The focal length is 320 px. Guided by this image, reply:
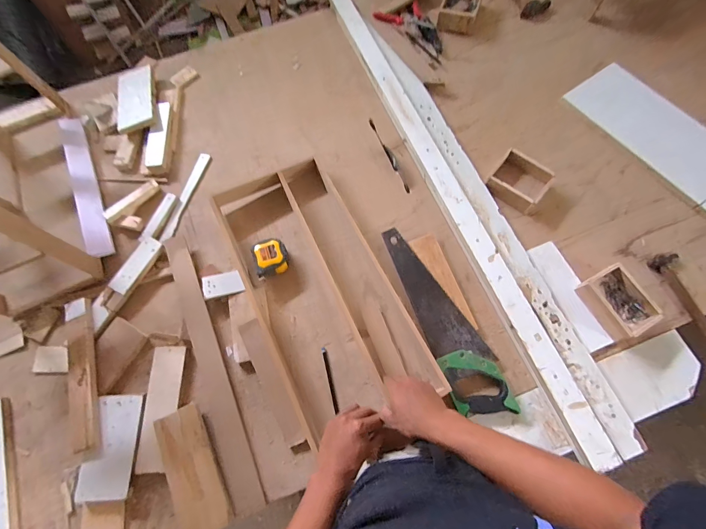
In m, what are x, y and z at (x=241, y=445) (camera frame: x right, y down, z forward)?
(-0.218, 0.353, 0.626)

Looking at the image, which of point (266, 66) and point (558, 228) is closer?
point (558, 228)

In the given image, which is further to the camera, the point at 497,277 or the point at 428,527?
the point at 497,277

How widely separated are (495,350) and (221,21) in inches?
91.77

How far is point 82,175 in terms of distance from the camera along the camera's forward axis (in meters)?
0.806

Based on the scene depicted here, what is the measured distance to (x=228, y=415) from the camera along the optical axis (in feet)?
2.106

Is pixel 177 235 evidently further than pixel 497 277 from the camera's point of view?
Yes

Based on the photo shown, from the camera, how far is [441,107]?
0.875 m

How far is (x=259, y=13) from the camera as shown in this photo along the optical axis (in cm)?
196.2

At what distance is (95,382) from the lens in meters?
0.646

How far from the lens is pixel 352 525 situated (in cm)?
39.9

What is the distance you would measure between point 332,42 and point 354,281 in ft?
2.422

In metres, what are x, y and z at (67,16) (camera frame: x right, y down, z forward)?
(-1.476, -1.279, 1.664)

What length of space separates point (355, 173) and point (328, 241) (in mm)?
203

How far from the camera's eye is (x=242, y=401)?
65.2 centimetres

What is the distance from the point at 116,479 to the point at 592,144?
1255mm

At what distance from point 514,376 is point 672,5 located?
127.4cm

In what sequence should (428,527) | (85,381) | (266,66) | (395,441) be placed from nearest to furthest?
(428,527)
(395,441)
(85,381)
(266,66)

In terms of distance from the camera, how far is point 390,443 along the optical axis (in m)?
0.574

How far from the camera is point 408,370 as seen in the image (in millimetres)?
669

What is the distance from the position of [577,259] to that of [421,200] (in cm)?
37.7

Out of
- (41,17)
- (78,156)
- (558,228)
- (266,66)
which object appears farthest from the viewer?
(41,17)

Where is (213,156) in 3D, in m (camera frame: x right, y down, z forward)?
(-0.371, -0.286, 0.857)
